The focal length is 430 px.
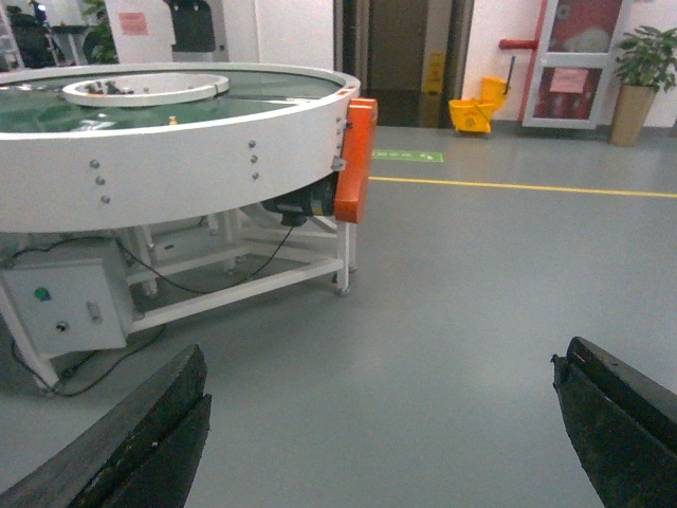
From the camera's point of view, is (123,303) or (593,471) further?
(123,303)

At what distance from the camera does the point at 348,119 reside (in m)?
1.48

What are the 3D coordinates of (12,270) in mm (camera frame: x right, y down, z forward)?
(-918, 15, 1160)

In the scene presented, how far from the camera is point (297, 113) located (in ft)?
4.05

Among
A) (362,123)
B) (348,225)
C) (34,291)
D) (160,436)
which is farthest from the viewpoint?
(348,225)

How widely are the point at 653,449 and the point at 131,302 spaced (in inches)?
61.58

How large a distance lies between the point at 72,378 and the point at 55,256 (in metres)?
0.50

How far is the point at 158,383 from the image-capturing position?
86 millimetres

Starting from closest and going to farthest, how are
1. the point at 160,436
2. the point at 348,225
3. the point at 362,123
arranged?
1. the point at 160,436
2. the point at 362,123
3. the point at 348,225

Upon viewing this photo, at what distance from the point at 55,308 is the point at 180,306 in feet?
1.26

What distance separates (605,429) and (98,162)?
1156 mm

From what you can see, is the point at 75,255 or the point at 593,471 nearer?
the point at 593,471

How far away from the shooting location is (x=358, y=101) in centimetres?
149.9

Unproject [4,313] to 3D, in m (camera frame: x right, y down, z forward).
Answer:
(-0.989, 0.141, 1.224)

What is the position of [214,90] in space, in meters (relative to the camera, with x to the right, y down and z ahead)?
(-0.530, -0.689, 1.681)

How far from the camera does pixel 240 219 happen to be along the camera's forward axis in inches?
84.93

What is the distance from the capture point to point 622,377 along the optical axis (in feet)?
0.27

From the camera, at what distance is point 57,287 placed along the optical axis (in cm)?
120.6

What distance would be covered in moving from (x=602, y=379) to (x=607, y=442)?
1.3cm

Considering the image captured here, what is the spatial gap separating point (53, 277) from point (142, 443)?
4.498 feet

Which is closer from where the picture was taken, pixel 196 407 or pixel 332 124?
pixel 196 407

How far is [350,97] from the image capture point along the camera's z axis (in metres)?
1.51

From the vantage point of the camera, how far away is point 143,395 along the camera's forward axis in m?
0.08
